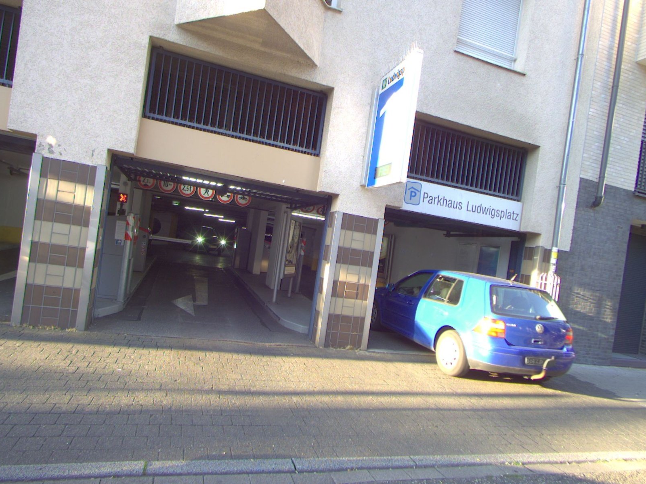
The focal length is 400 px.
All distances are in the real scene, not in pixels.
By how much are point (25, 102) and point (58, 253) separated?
5.80 feet

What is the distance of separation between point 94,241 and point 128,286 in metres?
2.31

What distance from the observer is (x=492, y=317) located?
5.24 m

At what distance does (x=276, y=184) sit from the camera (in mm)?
5870

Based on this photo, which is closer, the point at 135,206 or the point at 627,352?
the point at 627,352

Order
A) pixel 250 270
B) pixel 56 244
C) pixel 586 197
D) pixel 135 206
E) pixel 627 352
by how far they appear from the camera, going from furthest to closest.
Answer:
1. pixel 250 270
2. pixel 135 206
3. pixel 627 352
4. pixel 586 197
5. pixel 56 244

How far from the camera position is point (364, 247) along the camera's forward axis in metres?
6.18

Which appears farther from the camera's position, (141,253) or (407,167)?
(141,253)

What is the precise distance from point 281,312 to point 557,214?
5368 mm

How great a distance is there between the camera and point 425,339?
626cm

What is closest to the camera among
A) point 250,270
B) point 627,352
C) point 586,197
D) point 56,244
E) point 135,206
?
point 56,244

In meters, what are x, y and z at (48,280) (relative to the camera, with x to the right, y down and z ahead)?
(-3.39, 0.46, 4.75)

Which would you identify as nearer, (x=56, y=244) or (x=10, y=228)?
(x=56, y=244)

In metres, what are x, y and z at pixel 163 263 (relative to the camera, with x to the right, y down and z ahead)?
(-5.59, 0.72, 13.68)

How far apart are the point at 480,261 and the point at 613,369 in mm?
3087

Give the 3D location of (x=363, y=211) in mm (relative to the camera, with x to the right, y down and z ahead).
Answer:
(617, -451, 6182)

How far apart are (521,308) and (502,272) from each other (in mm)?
3256

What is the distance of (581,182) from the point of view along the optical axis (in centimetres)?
769

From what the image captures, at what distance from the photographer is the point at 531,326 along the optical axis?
17.2 ft

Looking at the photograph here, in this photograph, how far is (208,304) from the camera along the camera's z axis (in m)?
8.07

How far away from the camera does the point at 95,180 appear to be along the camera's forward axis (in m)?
4.91

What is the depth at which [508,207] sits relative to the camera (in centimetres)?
733

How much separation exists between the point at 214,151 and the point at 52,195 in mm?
2079
